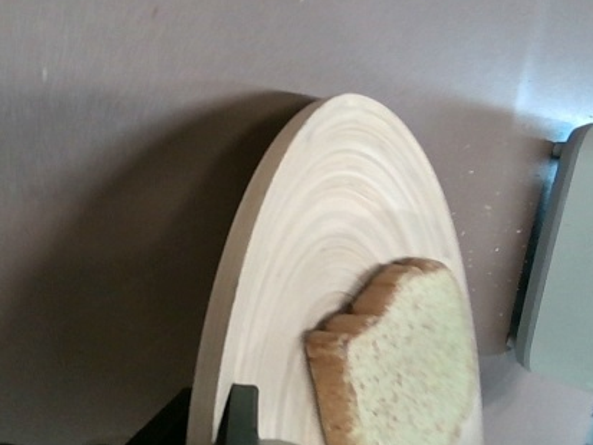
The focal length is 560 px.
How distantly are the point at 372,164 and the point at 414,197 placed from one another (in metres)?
0.05

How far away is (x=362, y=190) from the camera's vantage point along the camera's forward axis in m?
0.25

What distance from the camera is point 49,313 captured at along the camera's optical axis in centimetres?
16.6

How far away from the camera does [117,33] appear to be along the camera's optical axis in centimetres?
16.6

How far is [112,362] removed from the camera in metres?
0.19

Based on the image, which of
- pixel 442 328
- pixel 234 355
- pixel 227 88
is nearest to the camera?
pixel 234 355

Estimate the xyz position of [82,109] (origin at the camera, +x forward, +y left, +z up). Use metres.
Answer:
(0.162, 0.064, 0.034)

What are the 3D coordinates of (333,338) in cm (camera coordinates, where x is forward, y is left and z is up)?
(23.2, -1.5, -4.8)

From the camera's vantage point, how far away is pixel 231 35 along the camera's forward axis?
0.20 meters

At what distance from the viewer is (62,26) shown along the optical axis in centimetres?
15.2

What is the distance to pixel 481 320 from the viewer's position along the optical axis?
0.49 meters

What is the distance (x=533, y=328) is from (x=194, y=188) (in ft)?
1.45

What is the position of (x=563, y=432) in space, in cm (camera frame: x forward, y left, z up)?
(92.3, -42.5, -33.7)

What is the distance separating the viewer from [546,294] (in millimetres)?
533

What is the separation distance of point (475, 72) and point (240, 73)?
8.62 inches

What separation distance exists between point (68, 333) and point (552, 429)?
33.41 inches

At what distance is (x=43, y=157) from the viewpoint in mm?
155

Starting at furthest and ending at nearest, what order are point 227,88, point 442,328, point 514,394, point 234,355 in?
point 514,394 > point 442,328 > point 227,88 > point 234,355

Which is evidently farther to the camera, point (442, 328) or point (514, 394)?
point (514, 394)

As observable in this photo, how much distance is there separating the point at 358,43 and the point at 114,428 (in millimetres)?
198

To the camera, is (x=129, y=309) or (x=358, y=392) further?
(x=358, y=392)

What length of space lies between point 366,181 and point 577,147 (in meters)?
0.35

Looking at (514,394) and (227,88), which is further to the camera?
(514,394)
